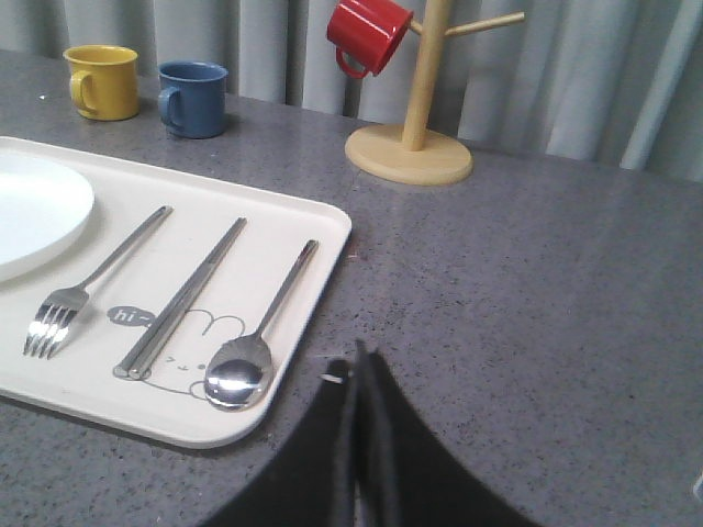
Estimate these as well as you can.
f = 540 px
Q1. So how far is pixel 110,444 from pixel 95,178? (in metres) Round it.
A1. Approximately 0.30 m.

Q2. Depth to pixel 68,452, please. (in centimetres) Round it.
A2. It's 27 cm away.

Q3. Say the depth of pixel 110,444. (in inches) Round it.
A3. Somewhere near 11 in.

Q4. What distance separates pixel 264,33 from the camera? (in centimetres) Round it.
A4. Around 72 cm.

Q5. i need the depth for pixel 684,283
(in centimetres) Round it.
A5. I'd say 47 cm.

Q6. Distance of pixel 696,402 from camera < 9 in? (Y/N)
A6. N

